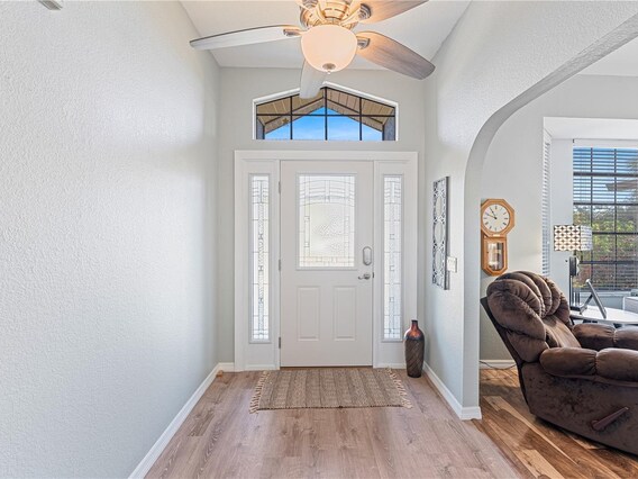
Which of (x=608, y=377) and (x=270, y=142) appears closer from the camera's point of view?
(x=608, y=377)

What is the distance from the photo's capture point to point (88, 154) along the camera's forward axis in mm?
1615

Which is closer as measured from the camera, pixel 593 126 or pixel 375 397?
pixel 375 397

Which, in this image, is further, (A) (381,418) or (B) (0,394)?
(A) (381,418)

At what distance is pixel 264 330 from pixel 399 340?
133 cm

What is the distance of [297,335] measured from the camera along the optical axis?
12.4 ft

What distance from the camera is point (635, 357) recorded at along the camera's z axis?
216cm

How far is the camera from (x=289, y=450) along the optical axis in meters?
2.34

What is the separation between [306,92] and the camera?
240 cm

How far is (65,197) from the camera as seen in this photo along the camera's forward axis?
1479 mm

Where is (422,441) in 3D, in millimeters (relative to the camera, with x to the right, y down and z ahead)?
(662, 1282, 2424)

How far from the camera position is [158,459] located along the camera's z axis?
2.27 m

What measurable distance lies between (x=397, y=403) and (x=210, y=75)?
10.4ft

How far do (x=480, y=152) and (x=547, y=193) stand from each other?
7.11 feet

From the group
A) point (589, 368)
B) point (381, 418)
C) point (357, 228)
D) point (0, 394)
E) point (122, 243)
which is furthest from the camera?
point (357, 228)

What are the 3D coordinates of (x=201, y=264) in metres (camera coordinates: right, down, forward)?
(-0.96, 0.21, 3.19)

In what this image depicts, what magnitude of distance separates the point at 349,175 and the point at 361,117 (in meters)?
0.62

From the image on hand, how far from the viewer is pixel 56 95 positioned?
143cm

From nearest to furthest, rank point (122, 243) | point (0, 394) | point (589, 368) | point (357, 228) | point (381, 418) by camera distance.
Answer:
point (0, 394) < point (122, 243) < point (589, 368) < point (381, 418) < point (357, 228)

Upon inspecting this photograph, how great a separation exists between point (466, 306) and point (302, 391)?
59.2 inches

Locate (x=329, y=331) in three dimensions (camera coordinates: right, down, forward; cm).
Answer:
(11, 90, 377)

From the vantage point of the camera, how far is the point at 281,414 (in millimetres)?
2818

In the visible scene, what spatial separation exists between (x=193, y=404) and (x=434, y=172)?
2762 millimetres
